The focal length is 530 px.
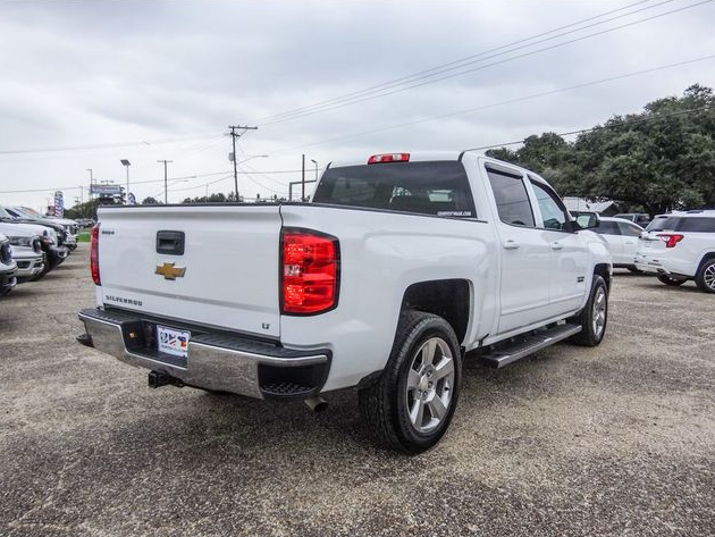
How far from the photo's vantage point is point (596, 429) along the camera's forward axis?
3.53 meters

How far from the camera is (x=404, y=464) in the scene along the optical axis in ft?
9.84

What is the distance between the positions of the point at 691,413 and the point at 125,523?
3791mm

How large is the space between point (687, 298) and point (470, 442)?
882 centimetres

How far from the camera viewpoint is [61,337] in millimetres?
6136

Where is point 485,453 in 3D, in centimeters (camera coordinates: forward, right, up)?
(316, 76, -110)

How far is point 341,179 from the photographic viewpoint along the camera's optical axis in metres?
4.47

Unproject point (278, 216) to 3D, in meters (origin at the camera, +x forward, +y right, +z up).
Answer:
(2.51, -0.37, 0.25)

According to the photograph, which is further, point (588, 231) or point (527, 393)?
point (588, 231)

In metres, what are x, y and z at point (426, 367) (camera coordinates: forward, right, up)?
(3.19, 0.41, -0.60)

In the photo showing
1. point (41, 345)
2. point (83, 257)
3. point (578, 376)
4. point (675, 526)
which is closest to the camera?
point (675, 526)

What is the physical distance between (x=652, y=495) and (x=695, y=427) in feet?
3.98

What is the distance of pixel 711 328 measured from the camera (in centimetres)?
704

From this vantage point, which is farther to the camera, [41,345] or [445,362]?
[41,345]

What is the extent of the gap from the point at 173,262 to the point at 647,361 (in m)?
4.71

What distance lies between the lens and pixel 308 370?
2478mm

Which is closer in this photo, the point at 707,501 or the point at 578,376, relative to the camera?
the point at 707,501

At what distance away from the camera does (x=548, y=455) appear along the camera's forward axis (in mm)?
3132

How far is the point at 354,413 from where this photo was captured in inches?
148

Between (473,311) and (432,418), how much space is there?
2.50 feet

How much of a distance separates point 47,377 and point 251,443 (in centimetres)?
245

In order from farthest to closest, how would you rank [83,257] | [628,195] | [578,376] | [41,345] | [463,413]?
1. [628,195]
2. [83,257]
3. [41,345]
4. [578,376]
5. [463,413]

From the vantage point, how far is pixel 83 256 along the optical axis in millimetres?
20118
